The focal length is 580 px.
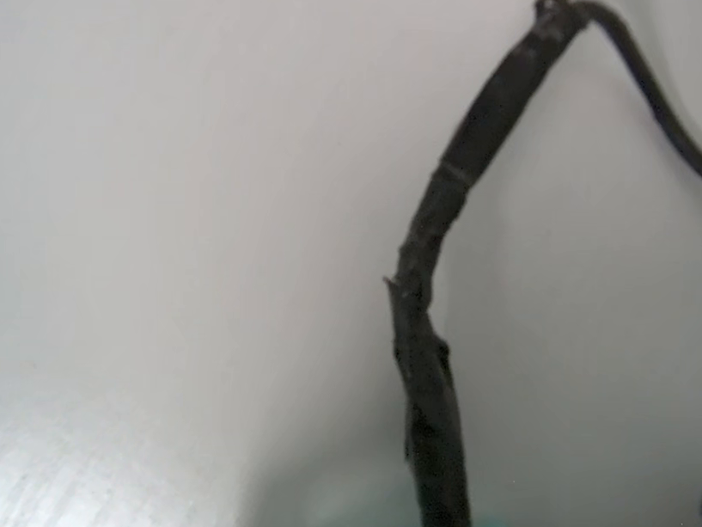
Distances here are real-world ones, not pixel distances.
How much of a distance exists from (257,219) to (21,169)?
0.04 meters

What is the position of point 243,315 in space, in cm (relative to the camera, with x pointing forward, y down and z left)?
(10.3, 0.8, 1.8)

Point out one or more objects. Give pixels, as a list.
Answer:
- tape-wrapped cable [435, 413]

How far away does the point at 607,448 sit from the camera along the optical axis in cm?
10.2

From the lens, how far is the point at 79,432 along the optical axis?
0.11m

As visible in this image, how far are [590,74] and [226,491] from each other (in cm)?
9.4

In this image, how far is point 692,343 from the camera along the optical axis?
0.10 m

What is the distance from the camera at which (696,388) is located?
0.10 meters

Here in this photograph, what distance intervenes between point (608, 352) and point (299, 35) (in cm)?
7.5

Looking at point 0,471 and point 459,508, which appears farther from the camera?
point 0,471

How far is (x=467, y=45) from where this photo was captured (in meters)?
0.10

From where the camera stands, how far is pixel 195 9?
0.325 ft

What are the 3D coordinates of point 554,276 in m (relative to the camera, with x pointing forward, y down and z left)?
(0.100, 0.002, -0.036)

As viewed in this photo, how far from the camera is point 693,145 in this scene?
9.5 cm

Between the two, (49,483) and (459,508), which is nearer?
(459,508)

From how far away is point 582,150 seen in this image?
9.8 cm
